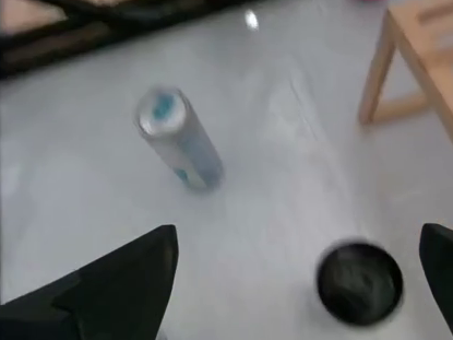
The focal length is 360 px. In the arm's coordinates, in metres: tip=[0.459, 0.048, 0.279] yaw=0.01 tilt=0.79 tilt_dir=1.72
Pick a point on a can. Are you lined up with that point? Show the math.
Can: pixel (169, 125)
Spot straight below the gripper: (313, 315)
Error right in the image ≈ -0.114 m
Error up in the image ≈ 0.145 m
Image right, in the arm's axes = (cos(yaw), sin(yaw)) = (cos(0.01), sin(0.01)) = (1.000, 0.010)
Image up, in the arm's axes = (-sin(yaw), cos(yaw)) = (-0.010, 1.000)
Move = error right × image right + error up × image up = -0.114 × (1.000, 0.010) + 0.145 × (-0.010, 1.000) = (-0.115, 0.144) m
New position = tip + move = (0.459, 0.048) + (-0.115, 0.144) = (0.344, 0.192) m
Length of the move = √((-0.115)² + 0.144²) = 0.184 m
Lined up (within 0.02 m)? 0.184 ≥ 0.02, so no
